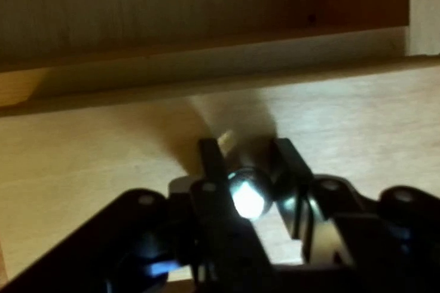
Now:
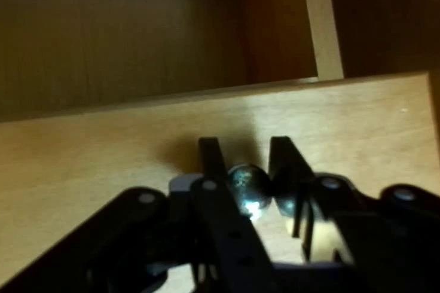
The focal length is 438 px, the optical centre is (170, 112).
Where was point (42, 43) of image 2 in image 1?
out of view
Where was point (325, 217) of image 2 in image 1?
on the gripper
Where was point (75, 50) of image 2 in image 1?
out of view
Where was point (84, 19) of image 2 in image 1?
out of view
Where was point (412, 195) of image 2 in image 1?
on the gripper
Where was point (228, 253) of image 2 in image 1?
on the gripper
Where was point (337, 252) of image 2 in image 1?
on the gripper
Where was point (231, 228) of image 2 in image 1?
on the gripper
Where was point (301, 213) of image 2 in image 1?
on the gripper
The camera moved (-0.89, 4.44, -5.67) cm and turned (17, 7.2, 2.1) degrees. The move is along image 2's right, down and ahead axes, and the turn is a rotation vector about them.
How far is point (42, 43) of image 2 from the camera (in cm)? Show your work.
Match in image 1: out of view, so can't triangulate
Estimated depth ≈ 40.9 cm
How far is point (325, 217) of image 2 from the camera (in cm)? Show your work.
Match in image 1: it moves with the camera, so can't triangulate
Estimated depth ≈ 11.2 cm
